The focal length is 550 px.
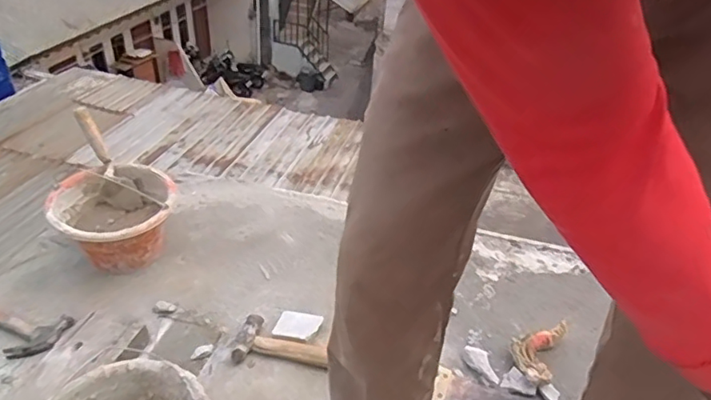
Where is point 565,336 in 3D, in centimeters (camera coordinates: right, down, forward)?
(45.8, 29.7, 116.7)

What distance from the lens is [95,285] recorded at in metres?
1.232

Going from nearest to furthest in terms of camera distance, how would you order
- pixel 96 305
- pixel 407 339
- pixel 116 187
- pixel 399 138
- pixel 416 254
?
pixel 399 138
pixel 416 254
pixel 407 339
pixel 96 305
pixel 116 187

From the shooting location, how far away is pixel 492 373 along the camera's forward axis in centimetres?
106.7

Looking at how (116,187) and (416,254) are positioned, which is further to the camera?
(116,187)

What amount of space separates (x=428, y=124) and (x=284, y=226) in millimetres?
899

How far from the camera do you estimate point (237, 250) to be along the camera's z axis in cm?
133.8

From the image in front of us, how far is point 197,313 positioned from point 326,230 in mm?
370

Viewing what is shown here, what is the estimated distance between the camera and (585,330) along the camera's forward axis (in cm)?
117.9

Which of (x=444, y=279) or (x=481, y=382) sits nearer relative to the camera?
(x=444, y=279)

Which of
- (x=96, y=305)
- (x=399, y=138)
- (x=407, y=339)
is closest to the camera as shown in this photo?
(x=399, y=138)

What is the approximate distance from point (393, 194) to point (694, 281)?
28.9cm

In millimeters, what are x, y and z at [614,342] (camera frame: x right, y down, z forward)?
(286, 157, 588)

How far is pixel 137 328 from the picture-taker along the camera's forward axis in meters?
1.070

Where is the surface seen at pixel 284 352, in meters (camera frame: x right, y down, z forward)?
(-0.141, 0.303, 1.085)

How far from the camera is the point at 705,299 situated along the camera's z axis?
12.70 inches

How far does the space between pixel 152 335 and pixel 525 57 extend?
106.6 centimetres

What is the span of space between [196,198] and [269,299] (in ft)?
1.412

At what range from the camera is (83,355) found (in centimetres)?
100.8

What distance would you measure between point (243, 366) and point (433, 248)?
615mm

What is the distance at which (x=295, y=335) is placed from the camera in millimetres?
1112

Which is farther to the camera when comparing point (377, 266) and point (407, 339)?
point (407, 339)

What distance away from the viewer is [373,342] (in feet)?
2.090
